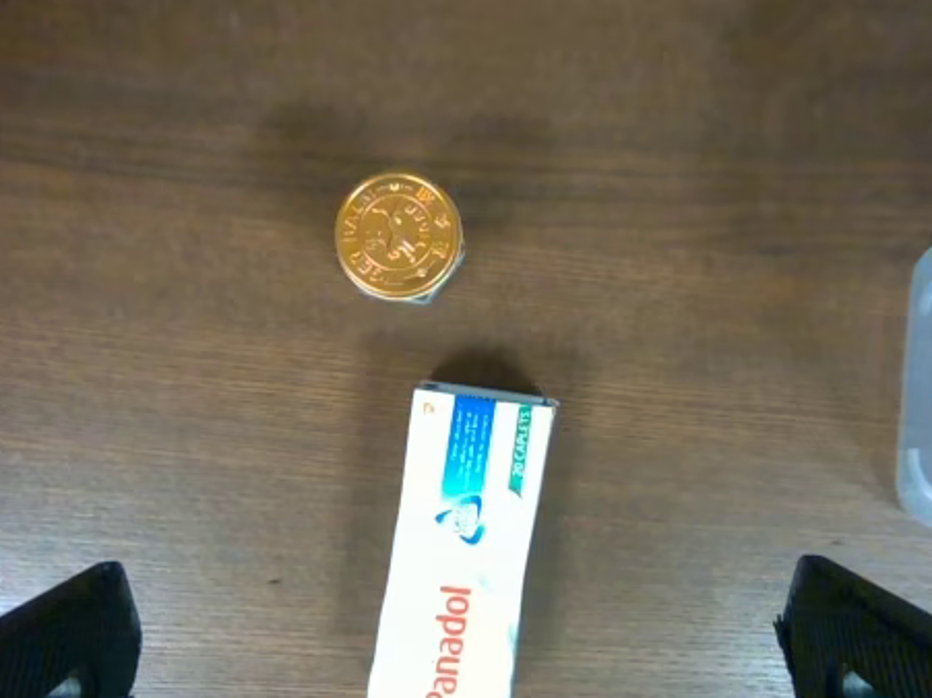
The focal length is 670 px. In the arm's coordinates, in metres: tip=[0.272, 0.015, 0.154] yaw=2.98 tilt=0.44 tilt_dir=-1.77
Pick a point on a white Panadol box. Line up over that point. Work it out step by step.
White Panadol box: at (476, 449)
Spot straight below the gripper: (458, 454)
Gap right in the picture ≈ 0.006 m
Gap up in the picture ≈ 0.002 m
Picture right, in the arm's axes = (cos(yaw), sin(yaw)) = (cos(2.98), sin(2.98)) = (-0.987, 0.161)
Picture up, in the arm's axes = (-sin(yaw), cos(yaw)) = (-0.161, -0.987)
Move = gap right · picture right + gap up · picture up = 0.006 · (-0.987, 0.161) + 0.002 · (-0.161, -0.987) = (-0.006, -0.001) m
New position = tip + move = (0.272, 0.015) + (-0.006, -0.001) = (0.266, 0.014) m
Length of the move = √((-0.006)² + (-0.001)²) = 0.006 m
Lined up before the move (within 0.02 m)? 0.006 < 0.02, so yes
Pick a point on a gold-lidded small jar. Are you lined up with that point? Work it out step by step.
Gold-lidded small jar: at (397, 219)
Spot straight below the gripper: (458, 454)
Gap right in the picture ≈ -0.019 m
Gap up in the picture ≈ 0.076 m
Picture right, in the arm's axes = (cos(yaw), sin(yaw)) = (cos(2.98), sin(2.98)) = (-0.987, 0.161)
Picture up, in the arm's axes = (-sin(yaw), cos(yaw)) = (-0.161, -0.987)
Move = gap right · picture right + gap up · picture up = -0.019 · (-0.987, 0.161) + 0.076 · (-0.161, -0.987) = (0.007, -0.078) m
New position = tip + move = (0.272, 0.015) + (0.007, -0.078) = (0.279, -0.063) m
Length of the move = √(0.007² + (-0.078)²) = 0.078 m
Lined up (within 0.02 m)? 0.078 ≥ 0.02, so no
